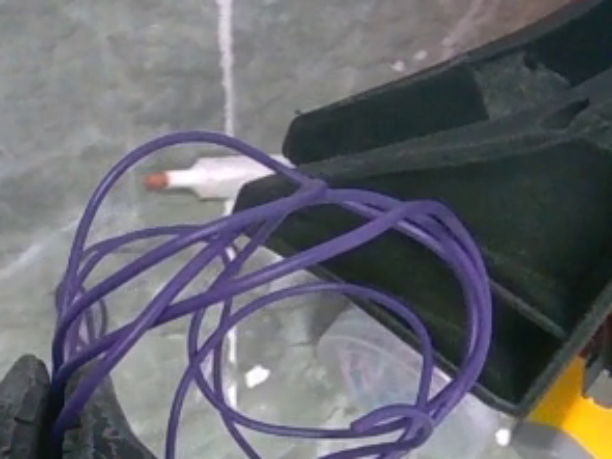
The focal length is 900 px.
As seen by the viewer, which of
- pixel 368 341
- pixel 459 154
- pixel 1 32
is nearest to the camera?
pixel 459 154

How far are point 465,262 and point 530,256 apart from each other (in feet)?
0.042

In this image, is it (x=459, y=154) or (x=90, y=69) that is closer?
(x=459, y=154)

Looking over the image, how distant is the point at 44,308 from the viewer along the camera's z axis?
0.261 meters

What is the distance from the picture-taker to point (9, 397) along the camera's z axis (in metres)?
0.114

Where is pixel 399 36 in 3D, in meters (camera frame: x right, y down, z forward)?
(0.031, -0.068, 0.338)

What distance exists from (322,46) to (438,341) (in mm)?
140

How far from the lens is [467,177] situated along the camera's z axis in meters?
0.197

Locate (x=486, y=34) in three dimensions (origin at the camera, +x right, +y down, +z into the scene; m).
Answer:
(0.064, -0.072, 0.361)

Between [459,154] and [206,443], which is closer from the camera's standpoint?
[459,154]

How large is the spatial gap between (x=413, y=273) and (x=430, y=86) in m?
0.056

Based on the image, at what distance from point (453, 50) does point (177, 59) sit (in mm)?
113

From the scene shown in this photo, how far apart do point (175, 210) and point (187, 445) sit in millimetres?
77

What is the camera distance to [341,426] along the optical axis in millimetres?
322

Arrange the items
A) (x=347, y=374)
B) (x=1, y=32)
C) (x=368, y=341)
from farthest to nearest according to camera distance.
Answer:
(x=347, y=374), (x=368, y=341), (x=1, y=32)

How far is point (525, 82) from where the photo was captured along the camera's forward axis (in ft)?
0.783

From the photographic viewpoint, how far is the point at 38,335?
260 mm

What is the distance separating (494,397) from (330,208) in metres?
0.054

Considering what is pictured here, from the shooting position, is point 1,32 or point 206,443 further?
point 206,443

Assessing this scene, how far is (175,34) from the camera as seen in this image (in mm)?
288

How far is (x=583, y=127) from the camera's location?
0.581ft

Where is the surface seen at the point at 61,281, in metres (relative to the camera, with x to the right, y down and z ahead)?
(-0.070, 0.015, 0.251)

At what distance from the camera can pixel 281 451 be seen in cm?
30.7
